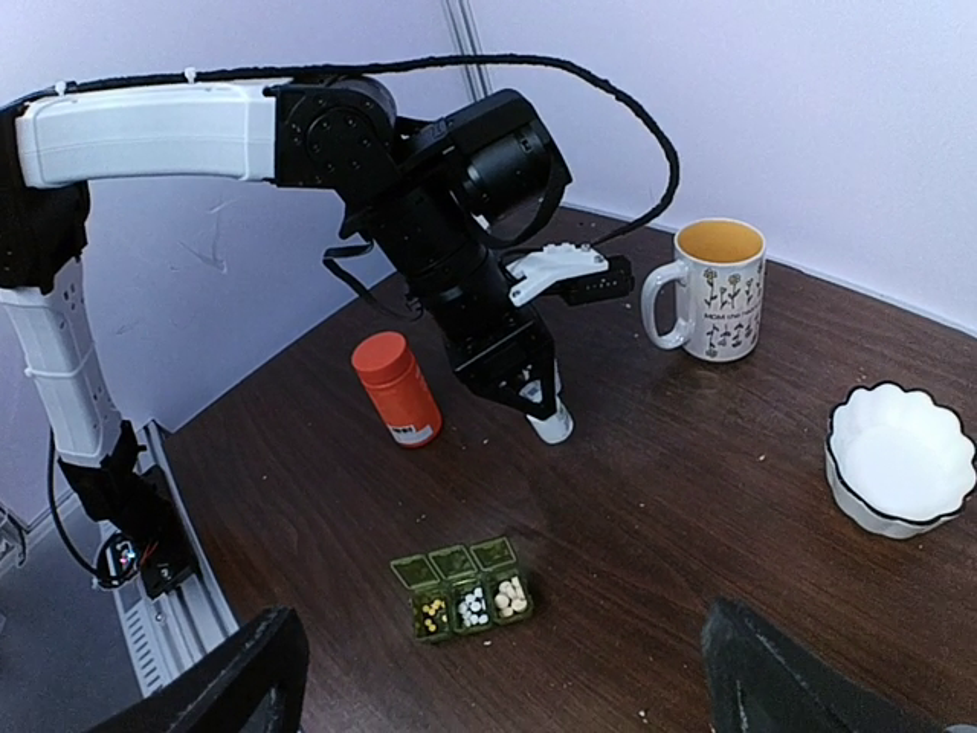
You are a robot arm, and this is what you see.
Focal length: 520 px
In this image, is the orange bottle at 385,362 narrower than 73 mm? Yes
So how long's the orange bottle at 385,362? Approx. 115 mm
